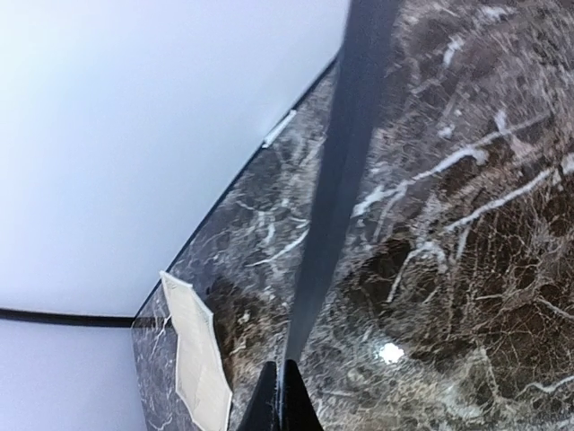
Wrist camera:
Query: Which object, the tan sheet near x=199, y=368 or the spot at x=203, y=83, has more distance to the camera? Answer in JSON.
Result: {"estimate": "tan sheet near x=199, y=368"}
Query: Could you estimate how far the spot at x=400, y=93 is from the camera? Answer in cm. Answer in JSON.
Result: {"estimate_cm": 22.5}
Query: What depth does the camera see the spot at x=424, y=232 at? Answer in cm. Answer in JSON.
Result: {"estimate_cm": 19.7}
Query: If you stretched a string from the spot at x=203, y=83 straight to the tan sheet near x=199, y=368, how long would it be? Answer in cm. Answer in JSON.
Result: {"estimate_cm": 40.6}
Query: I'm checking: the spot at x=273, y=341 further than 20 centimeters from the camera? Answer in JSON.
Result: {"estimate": true}
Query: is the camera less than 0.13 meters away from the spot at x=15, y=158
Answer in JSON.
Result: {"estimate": false}
